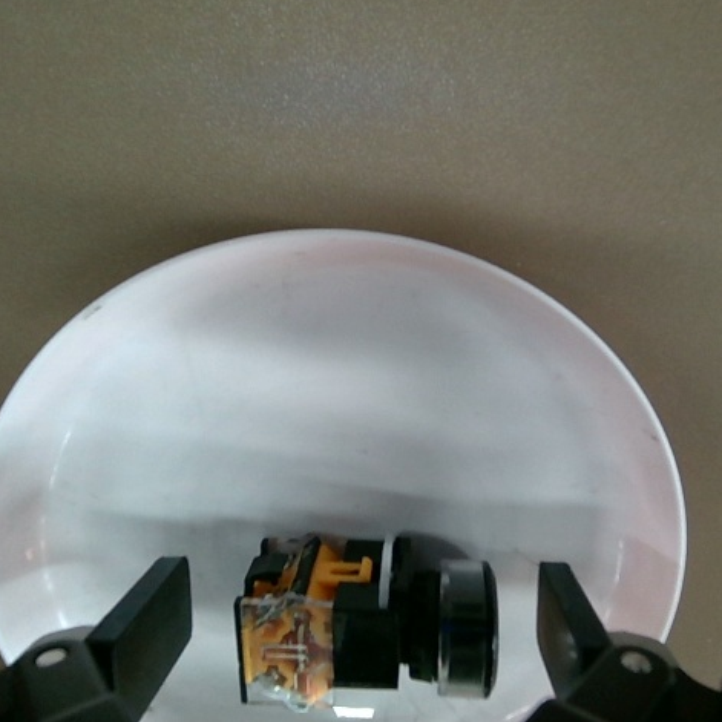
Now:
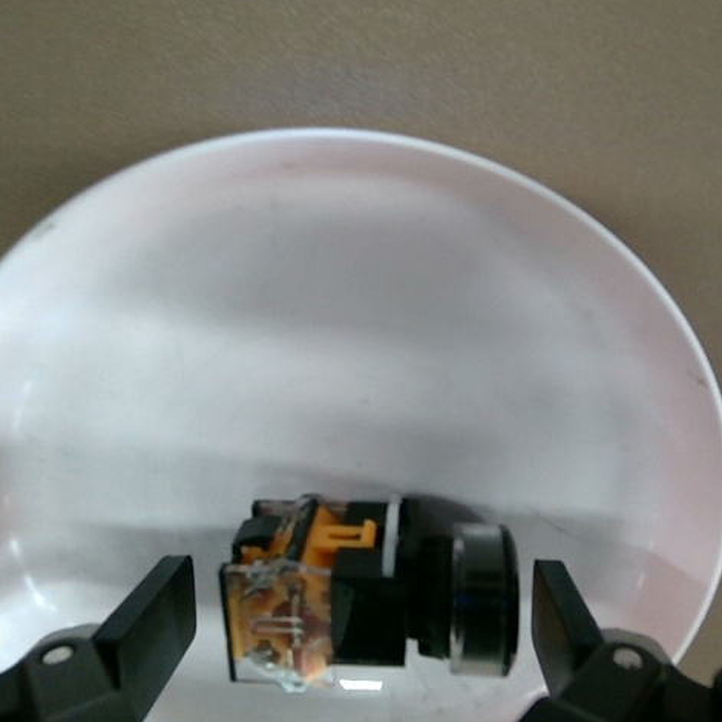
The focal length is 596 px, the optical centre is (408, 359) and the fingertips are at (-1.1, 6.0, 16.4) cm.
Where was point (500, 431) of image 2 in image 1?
[483, 478]
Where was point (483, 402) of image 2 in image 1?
[467, 452]
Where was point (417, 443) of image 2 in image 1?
[409, 488]
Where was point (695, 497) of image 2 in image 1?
[653, 534]
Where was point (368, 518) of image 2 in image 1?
[365, 556]
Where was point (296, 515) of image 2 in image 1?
[301, 552]
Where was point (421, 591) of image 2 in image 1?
[412, 621]
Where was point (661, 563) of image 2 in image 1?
[627, 594]
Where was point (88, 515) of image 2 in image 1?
[113, 536]
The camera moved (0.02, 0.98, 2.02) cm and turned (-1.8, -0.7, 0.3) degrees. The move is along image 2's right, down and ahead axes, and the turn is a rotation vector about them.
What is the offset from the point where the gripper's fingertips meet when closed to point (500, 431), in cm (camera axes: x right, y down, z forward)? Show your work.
Same point in image 1: (483, 478)
Lens distortion: small
Without the rotation = (483, 478) rotated by (1.8, 0.7, -0.3) degrees = (491, 458)
Shift in y = 458 - 431 = 27 px
Pixels from centre = 458 - 359 = 99 px
Depth = (focal length * move down - pixels from centre * move ahead) / shift = (596 * 0.98 - 99 * 2.02) / 27 = (584.08 - 199.98) / 27 = 384.1 / 27 = 14.2 cm
Right of the camera = (x - centre x) * depth / focal length = (500 - 408) * 14.2 / 596 = 2.2 cm
Down from the camera = (y - centre y) * depth / focal length = (431 - 359) * 14.2 / 596 = 1.7 cm
Offset = (right, down, depth) - fingertips = (2.2, 1.7, 14.2) - (-1.1, 6.0, 16.4) = (3.3, -4.3, -2.2) cm
If I closed now, would that point be between the fingertips? no
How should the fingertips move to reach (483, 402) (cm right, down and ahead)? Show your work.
Same point in image 1: (467, 452)
Lens distortion: small
Without the rotation = (467, 452) rotated by (1.8, 0.7, -0.3) degrees = (475, 433)
Shift in y = 433 - 402 = 31 px
Pixels from centre = 433 - 359 = 74 px
Depth = (focal length * move down - pixels from centre * move ahead) / shift = (596 * 0.98 - 74 * 2.02) / 31 = (584.08 - 149.48) / 31 = 434.6 / 31 = 14.0 cm
Right of the camera = (x - centre x) * depth / focal length = (483 - 408) * 14.0 / 596 = 1.8 cm
Down from the camera = (y - centre y) * depth / focal length = (402 - 359) * 14.0 / 596 = 1.0 cm
Offset = (right, down, depth) - fingertips = (1.8, 1.0, 14.0) - (-1.1, 6.0, 16.4) = (2.9, -5.0, -2.4) cm
If I closed now, would that point be between the fingertips? no
